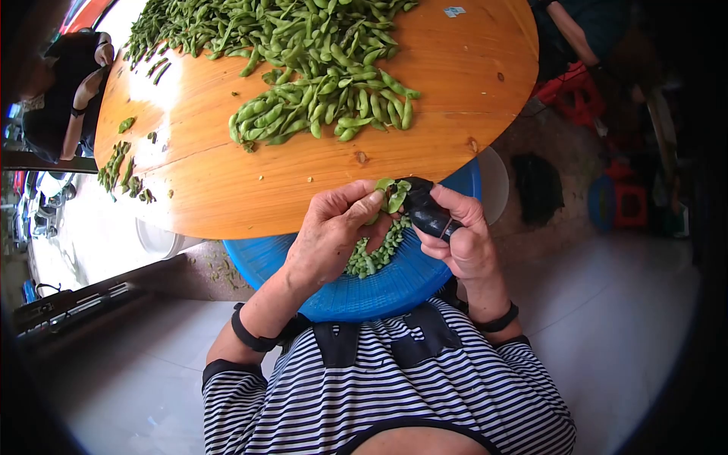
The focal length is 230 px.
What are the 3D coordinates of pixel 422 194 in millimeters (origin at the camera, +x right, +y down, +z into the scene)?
(69, -20, 219)

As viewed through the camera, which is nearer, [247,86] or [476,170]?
[247,86]

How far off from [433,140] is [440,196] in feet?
0.334

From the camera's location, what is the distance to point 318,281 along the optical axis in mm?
221

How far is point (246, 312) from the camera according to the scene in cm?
23.7

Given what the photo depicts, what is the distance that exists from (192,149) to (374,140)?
0.904 feet

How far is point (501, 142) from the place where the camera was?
1013mm

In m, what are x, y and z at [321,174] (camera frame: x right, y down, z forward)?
(-0.038, -0.050, 0.287)

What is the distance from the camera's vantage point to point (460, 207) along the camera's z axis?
219 millimetres

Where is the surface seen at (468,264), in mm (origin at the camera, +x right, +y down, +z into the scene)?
(114, 49, 205)

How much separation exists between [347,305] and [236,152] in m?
0.283

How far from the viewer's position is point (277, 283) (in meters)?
0.219

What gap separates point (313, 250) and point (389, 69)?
259mm

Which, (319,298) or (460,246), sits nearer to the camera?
(460,246)

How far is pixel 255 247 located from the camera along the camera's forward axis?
35.3 centimetres

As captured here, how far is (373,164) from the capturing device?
0.939 ft

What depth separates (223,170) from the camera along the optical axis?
0.286 metres

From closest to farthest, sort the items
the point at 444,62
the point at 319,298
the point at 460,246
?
1. the point at 460,246
2. the point at 444,62
3. the point at 319,298

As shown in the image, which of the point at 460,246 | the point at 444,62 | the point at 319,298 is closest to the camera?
the point at 460,246

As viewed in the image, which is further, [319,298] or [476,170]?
[319,298]

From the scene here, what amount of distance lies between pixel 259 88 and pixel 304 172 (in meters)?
0.147

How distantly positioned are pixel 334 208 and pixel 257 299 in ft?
0.436

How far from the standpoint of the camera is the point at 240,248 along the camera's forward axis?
0.342 meters
